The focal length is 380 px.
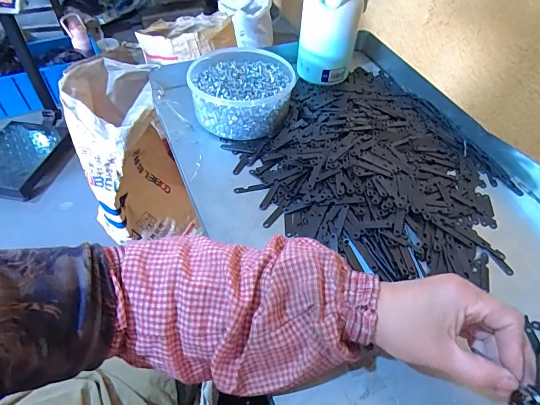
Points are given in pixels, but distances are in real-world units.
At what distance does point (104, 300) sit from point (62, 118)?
1722mm

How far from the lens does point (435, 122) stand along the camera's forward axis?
0.56m

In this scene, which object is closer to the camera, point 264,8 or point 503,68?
point 503,68

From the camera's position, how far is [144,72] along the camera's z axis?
47.74 inches

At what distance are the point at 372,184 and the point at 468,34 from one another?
122.5 centimetres

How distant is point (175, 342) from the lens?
1.017 ft

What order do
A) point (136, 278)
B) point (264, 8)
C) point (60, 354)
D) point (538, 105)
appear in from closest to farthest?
1. point (60, 354)
2. point (136, 278)
3. point (538, 105)
4. point (264, 8)

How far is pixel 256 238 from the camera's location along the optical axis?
427 millimetres

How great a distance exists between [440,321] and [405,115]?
0.38m

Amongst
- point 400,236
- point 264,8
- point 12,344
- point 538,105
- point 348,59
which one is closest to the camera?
point 12,344

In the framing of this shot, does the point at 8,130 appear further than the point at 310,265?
Yes

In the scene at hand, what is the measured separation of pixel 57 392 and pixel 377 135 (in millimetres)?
558

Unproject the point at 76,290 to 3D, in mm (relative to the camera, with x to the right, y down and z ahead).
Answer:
(-145, 67, 284)

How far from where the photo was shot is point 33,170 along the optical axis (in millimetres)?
1566

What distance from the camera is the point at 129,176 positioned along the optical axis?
1.30 metres

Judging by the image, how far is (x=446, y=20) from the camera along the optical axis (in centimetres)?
141.4

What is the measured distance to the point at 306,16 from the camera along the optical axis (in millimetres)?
585

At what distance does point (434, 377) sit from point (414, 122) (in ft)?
1.18

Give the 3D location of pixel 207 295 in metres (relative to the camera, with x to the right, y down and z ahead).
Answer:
(-0.051, 0.075, 0.307)

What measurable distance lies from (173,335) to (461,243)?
1.056ft

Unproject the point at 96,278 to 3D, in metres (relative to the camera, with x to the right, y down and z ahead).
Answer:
(-0.137, 0.060, 0.298)

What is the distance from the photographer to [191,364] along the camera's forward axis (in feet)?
1.05

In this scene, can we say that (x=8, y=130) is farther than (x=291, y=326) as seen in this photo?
Yes
